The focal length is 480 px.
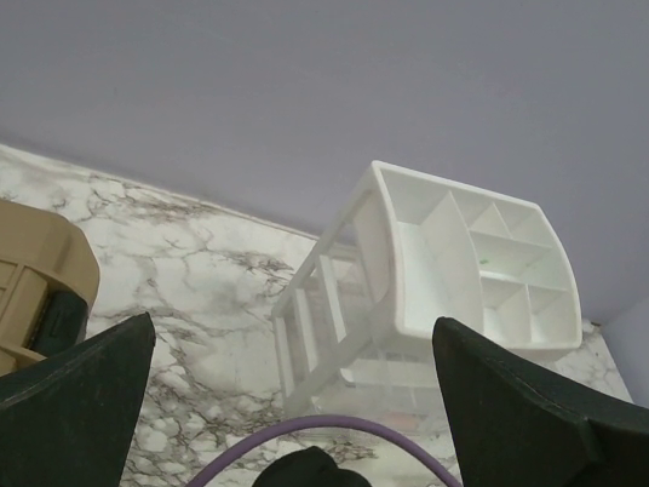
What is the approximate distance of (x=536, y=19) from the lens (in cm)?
53.9

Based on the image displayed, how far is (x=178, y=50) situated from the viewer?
0.550 meters

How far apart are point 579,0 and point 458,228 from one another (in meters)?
0.289

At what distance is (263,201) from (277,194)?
2.6 centimetres

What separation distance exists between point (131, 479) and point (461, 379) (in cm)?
42.0

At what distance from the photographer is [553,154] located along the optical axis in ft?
2.199

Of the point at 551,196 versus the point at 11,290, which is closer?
the point at 11,290

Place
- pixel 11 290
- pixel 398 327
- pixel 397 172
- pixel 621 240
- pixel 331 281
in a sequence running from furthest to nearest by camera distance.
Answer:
1. pixel 621 240
2. pixel 331 281
3. pixel 397 172
4. pixel 398 327
5. pixel 11 290

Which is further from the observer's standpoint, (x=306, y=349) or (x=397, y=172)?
(x=306, y=349)

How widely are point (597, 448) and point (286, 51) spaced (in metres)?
0.556

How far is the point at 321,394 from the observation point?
479 mm

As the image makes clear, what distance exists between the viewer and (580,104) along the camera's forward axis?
61.5 cm

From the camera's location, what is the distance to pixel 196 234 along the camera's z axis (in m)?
0.657

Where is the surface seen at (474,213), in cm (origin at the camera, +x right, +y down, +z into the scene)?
(16.4, -3.2, 52.8)

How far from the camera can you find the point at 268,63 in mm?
565

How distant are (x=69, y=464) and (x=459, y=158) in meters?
0.646

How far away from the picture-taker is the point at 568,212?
2.460 ft

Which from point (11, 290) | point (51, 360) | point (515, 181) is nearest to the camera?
point (51, 360)

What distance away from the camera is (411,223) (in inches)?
20.55

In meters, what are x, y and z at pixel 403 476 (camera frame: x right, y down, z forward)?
(0.095, 0.279, 0.555)

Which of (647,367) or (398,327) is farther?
(647,367)

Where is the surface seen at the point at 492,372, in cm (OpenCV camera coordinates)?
(3.6, 2.8, 10.1)

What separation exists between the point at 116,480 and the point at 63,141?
622 mm
